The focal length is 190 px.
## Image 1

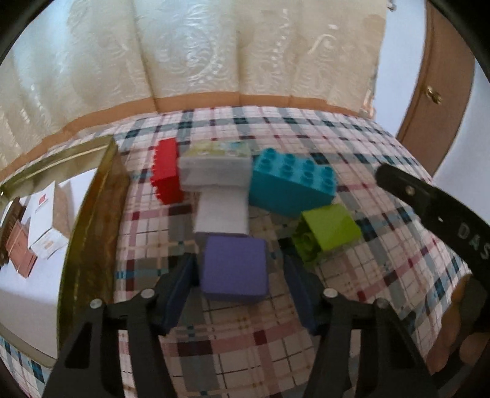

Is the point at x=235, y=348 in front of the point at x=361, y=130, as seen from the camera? Yes.
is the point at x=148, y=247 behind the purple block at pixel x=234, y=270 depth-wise Yes.
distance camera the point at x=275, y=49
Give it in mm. 222 mm.
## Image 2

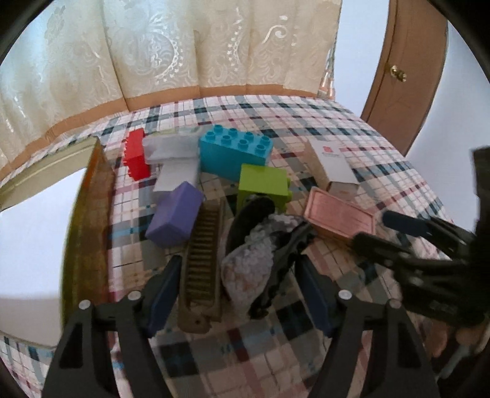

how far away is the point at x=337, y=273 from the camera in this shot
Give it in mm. 132 mm.
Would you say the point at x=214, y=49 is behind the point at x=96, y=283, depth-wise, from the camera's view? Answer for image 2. Yes.
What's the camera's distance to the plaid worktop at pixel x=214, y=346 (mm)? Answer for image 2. 96 mm.
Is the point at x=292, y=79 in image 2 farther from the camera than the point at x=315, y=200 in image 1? Yes.
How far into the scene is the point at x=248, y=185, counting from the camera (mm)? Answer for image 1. 139 mm.
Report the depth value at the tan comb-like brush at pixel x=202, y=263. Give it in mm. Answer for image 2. 116 mm.
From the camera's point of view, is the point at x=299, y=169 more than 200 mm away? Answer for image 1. No.
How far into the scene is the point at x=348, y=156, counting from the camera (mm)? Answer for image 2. 240 mm.
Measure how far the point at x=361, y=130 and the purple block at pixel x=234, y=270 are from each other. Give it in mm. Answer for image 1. 382 mm.
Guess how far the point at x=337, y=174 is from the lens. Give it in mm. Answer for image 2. 168 mm.
